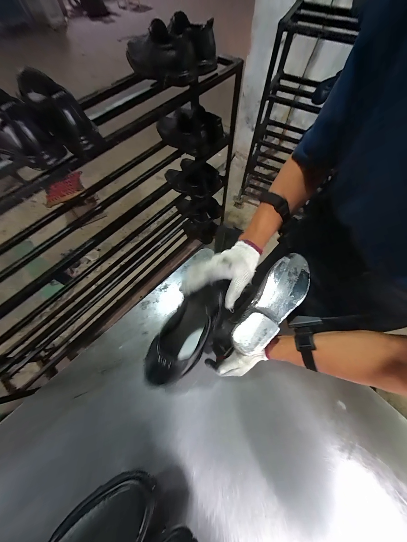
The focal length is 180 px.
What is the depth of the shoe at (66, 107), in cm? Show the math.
Edges: (22, 69), (96, 153)
Physical span parallel to the image plane ≈ 25.9 cm
Span in the image = √((96 - 22)² + (153 - 69)²) = 112 px
Depth = focal length × physical span / span in the image = 180 × 25.9 / 112 = 41.6 cm
